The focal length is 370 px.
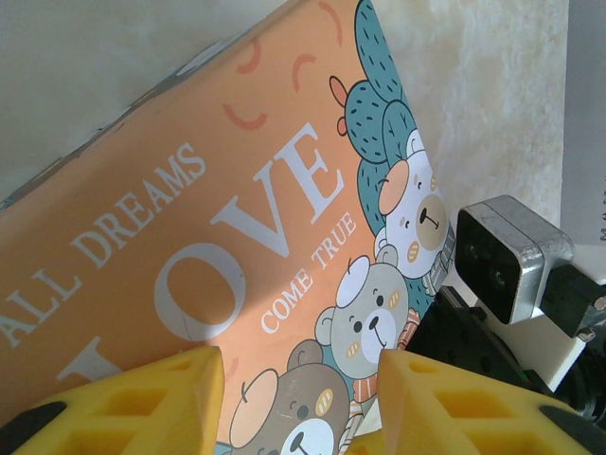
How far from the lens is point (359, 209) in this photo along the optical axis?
12.2 cm

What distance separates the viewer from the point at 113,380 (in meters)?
0.07

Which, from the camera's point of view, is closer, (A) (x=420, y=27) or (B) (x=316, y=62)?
(B) (x=316, y=62)

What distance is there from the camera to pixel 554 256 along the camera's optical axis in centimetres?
13.6

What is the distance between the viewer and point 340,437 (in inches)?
5.24

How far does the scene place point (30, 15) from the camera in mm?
117

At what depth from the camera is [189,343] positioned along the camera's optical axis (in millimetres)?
88

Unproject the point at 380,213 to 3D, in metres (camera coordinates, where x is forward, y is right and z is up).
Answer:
(0.130, 0.029, 0.006)

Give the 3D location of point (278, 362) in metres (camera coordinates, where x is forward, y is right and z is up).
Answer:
(0.109, -0.005, -0.038)

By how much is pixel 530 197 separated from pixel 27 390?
0.50 meters

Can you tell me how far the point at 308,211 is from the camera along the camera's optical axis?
0.356 feet

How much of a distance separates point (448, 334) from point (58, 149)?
0.19m

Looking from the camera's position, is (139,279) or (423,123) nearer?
(139,279)

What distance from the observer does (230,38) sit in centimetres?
16.2

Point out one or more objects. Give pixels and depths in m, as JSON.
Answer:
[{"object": "bear tin", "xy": [237, 190], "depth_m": 0.091}]

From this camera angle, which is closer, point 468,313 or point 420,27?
point 468,313

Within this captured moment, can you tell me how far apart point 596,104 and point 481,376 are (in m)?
0.60

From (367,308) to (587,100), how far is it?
56.9 cm
